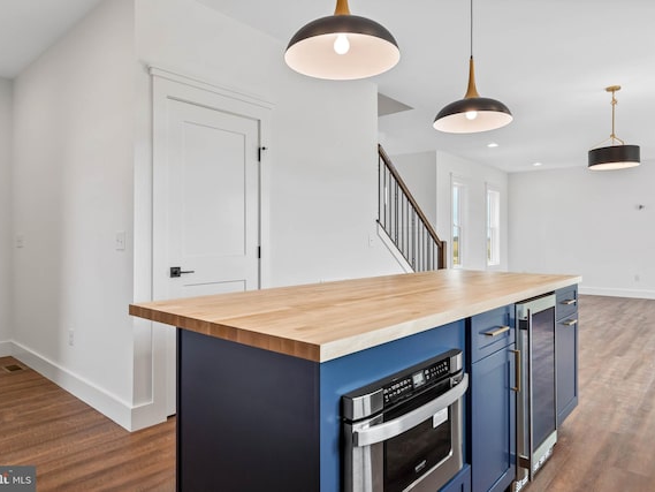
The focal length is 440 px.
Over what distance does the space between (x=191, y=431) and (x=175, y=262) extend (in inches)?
58.3

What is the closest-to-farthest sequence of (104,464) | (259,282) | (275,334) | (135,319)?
(275,334), (104,464), (135,319), (259,282)

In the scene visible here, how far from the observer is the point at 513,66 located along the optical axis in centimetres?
392

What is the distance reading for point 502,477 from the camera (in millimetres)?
1894

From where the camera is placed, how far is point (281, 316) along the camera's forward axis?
1.34m

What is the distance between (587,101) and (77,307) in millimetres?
5350

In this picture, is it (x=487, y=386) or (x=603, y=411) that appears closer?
(x=487, y=386)

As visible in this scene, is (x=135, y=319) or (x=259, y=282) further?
(x=259, y=282)

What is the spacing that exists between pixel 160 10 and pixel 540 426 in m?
3.14

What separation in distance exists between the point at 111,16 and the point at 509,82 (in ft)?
11.4

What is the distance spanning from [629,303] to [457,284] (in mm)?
7196

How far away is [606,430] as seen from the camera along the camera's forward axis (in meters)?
2.72

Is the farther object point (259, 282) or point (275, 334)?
point (259, 282)

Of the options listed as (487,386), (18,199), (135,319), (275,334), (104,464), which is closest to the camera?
(275,334)

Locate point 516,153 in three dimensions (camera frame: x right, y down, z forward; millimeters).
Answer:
(3320, -1620, 7831)

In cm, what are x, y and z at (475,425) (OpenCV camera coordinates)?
(56, 68, 168)

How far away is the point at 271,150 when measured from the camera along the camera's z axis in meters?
3.39

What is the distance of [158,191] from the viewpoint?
269 cm

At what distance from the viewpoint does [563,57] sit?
3.73 m

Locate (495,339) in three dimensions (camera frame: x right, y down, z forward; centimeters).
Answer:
(69, 38, 183)

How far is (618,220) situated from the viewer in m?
8.61

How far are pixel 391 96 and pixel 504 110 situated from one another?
8.26ft

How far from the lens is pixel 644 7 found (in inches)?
116
